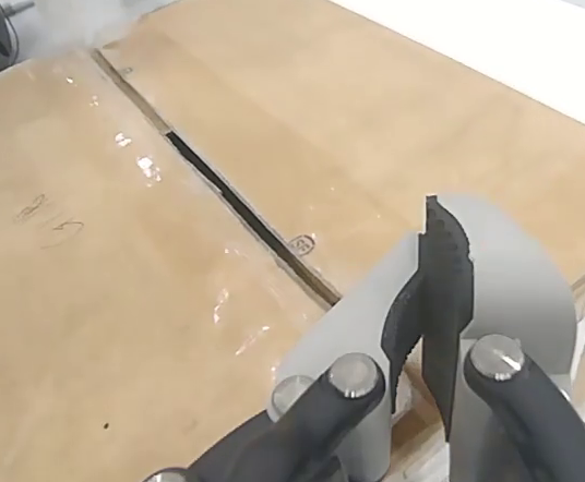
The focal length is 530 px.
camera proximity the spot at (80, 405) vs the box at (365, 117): The spot at (80, 405).
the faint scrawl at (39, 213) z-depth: 238 millimeters.
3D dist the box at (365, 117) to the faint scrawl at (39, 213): 135 millimeters.
